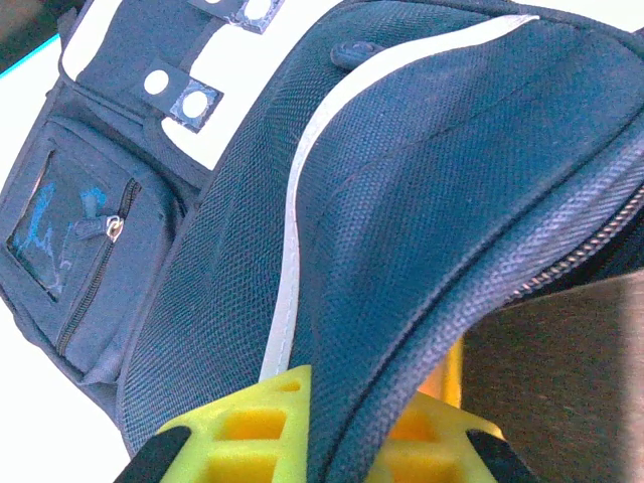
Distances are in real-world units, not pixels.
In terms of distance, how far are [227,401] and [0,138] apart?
431 mm

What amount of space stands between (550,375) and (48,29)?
48.9 centimetres

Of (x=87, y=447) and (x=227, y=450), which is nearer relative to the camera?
(x=227, y=450)

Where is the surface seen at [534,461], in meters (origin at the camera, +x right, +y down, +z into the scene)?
(0.044, 0.046, 0.080)

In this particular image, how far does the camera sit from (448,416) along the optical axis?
6.6cm

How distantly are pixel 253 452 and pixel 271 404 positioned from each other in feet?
0.044

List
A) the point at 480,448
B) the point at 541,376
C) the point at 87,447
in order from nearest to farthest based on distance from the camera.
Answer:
the point at 480,448, the point at 541,376, the point at 87,447

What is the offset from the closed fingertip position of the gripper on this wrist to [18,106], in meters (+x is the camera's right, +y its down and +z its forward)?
(-0.289, -0.162, 0.275)

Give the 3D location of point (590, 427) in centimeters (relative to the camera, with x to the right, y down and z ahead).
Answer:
(5.0, 3.4, 7.2)

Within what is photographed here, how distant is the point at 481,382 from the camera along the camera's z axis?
0.089m

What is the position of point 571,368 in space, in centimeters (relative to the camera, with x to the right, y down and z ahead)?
(4.8, 2.4, 7.4)

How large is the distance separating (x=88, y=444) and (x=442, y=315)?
0.366 m

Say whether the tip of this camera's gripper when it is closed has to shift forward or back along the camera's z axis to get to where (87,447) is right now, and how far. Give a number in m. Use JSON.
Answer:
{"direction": "forward", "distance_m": 0.224}

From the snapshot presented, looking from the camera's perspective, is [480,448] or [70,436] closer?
[480,448]

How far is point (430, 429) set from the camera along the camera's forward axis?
0.211 feet

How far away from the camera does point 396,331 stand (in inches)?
2.44

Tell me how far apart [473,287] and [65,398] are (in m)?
0.377

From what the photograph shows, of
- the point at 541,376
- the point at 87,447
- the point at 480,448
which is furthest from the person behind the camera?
the point at 87,447

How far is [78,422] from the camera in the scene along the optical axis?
321 mm

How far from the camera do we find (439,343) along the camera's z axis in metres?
0.059

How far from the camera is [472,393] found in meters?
0.090

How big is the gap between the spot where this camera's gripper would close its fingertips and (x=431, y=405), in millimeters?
30

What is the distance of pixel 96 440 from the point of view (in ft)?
1.037

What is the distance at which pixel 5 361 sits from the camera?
0.339 m

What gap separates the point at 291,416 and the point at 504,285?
4.1 cm

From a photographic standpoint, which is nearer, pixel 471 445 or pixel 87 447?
pixel 471 445

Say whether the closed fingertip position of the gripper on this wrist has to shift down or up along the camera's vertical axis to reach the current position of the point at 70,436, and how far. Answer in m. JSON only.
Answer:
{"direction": "down", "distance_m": 0.127}
